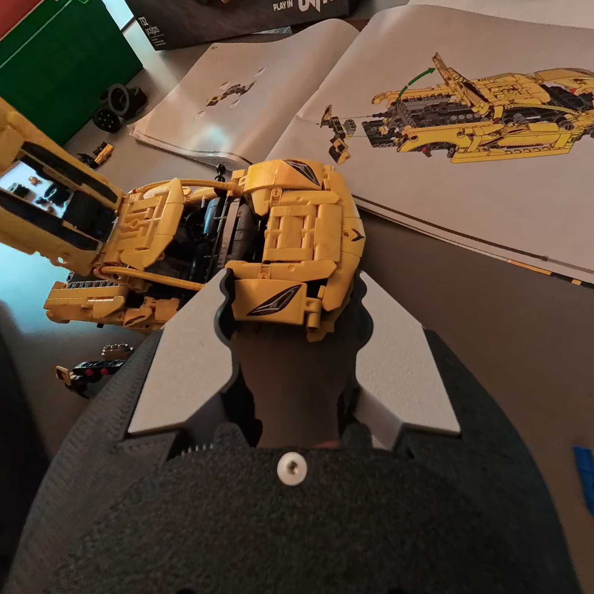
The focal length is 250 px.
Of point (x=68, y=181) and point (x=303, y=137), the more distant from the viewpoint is point (x=303, y=137).
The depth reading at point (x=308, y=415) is 15.1 centimetres.
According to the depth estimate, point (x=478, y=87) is 19.1 centimetres from the camera.
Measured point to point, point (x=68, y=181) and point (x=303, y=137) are 17.6 centimetres apart.
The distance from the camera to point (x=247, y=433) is 15.9 centimetres.
